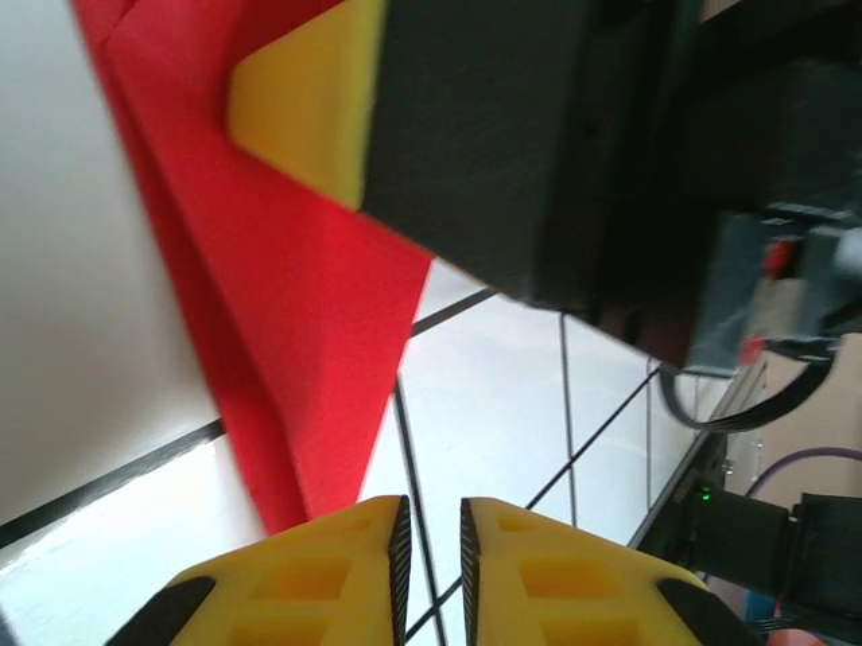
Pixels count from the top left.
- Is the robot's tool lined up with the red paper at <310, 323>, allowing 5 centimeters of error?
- yes
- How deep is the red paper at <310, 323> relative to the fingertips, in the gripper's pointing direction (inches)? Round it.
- About 2 inches, forward only.
